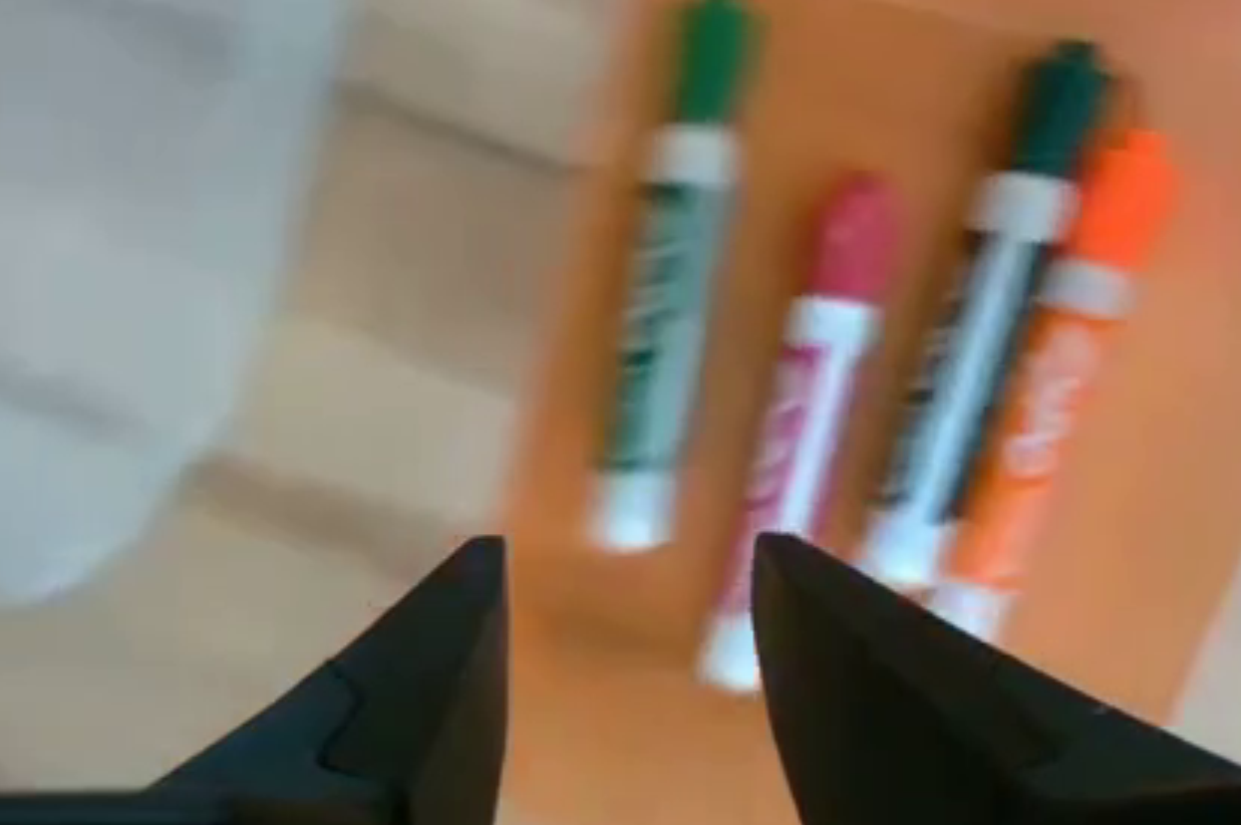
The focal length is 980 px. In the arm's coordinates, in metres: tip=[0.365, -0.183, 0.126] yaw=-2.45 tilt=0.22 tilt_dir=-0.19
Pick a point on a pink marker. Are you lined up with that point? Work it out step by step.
Pink marker: at (832, 312)
Spot straight below the gripper: (676, 412)
Error right in the picture ≈ 0.033 m
Error up in the picture ≈ 0.022 m
Picture right, in the arm's axes = (cos(yaw), sin(yaw)) = (cos(-2.45), sin(-2.45)) = (-0.770, -0.638)
Picture up, in the arm's axes = (-sin(yaw), cos(yaw)) = (0.638, -0.770)
Move = error right * picture right + error up * picture up = 0.033 * (-0.770, -0.638) + 0.022 * (0.638, -0.770) = (-0.011, -0.038) m
Target = tip + move = (0.365, -0.183) + (-0.011, -0.038) = (0.354, -0.221) m
Distance to move = sqrt((-0.011)^2 + (-0.038)^2) = 0.040 m
Lined up (within 0.02 m)? 0.040 >= 0.02, so no
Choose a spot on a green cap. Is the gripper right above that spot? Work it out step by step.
Green cap: at (719, 19)
Spot straight below the gripper: (676, 412)
Error right in the picture ≈ 0.007 m
Error up in the picture ≈ 0.082 m
Picture right, in the arm's axes = (cos(yaw), sin(yaw)) = (cos(-2.45), sin(-2.45)) = (-0.770, -0.638)
Picture up, in the arm's axes = (-sin(yaw), cos(yaw)) = (0.638, -0.770)
Move = error right * picture right + error up * picture up = 0.007 * (-0.770, -0.638) + 0.082 * (0.638, -0.770) = (0.047, -0.068) m
Target = tip + move = (0.365, -0.183) + (0.047, -0.068) = (0.412, -0.251) m
Distance to move = sqrt(0.047^2 + (-0.068)^2) = 0.083 m
Lined up (within 0.02 m)? 0.083 >= 0.02, so no
